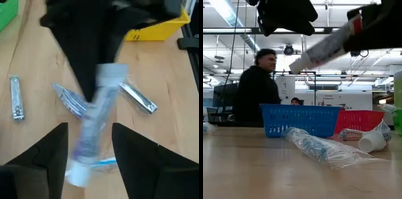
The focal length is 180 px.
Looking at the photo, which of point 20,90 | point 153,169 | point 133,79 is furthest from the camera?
point 133,79

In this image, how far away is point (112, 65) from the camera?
0.472ft

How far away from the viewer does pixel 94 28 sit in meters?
0.133

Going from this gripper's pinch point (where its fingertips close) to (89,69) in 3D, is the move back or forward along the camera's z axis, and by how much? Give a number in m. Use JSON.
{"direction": "forward", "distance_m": 0.031}

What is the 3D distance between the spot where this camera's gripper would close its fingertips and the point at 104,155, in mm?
156

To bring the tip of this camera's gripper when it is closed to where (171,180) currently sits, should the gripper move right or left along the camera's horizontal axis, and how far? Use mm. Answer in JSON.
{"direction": "right", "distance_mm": 26}

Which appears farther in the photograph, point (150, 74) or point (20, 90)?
point (150, 74)

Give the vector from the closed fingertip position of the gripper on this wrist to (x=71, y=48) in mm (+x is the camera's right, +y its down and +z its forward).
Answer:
(-18, -61, 33)

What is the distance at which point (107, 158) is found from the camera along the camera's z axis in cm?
25.3

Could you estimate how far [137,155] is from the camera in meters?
0.074

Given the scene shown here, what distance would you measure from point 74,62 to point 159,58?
0.852 feet

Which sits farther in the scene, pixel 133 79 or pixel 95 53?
pixel 133 79

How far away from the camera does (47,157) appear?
0.206 ft

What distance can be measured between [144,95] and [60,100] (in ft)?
0.468

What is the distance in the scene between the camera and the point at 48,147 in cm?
7.2

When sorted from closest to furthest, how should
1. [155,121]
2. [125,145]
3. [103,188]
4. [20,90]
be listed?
1. [125,145]
2. [103,188]
3. [20,90]
4. [155,121]

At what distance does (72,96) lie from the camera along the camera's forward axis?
261 millimetres

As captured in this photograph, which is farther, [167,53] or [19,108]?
[167,53]

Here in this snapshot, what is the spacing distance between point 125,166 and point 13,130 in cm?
20.5

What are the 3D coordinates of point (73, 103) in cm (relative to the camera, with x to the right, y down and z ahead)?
(-3.8, 0.5, 26.0)

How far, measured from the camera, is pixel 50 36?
335mm

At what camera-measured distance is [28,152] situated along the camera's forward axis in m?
0.066

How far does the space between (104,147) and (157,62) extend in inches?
7.76

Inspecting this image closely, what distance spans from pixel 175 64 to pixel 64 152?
333 mm

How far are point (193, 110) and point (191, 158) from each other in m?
0.083

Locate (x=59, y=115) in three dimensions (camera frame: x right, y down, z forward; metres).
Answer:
(-0.062, 0.024, 0.267)

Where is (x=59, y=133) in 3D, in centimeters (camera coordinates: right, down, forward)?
(-2.0, 1.7, 8.7)
